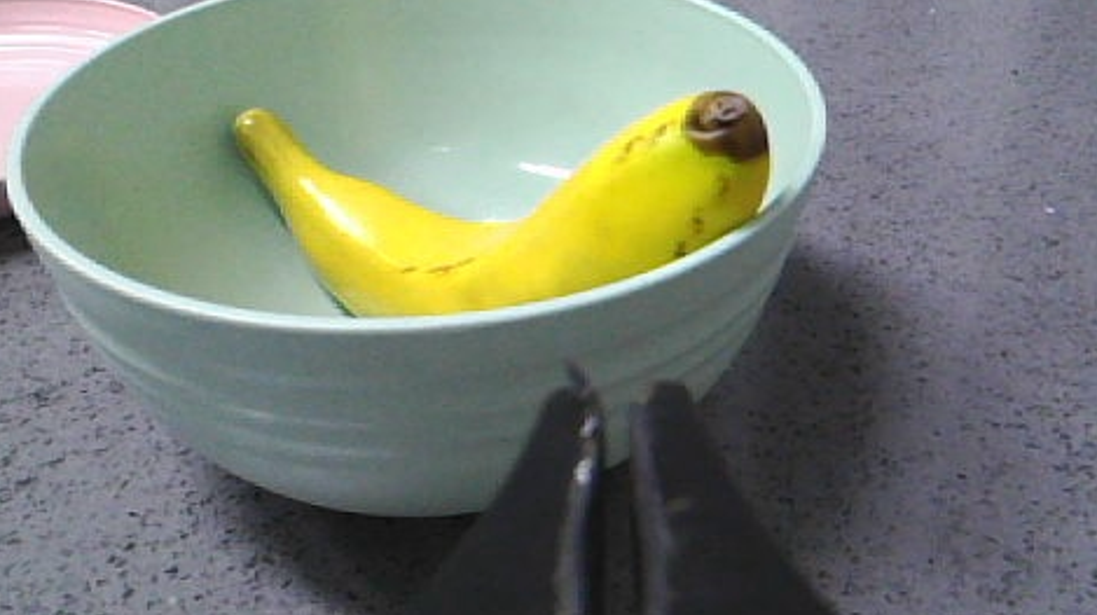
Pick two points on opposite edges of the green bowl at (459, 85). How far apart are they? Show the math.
Actual size ≈ 15.6 cm
Opposite edges: (29, 238), (794, 238)
Size in the image = 794 − 29 = 765 px
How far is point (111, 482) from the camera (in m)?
0.297
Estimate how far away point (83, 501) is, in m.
0.292
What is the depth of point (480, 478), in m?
0.233
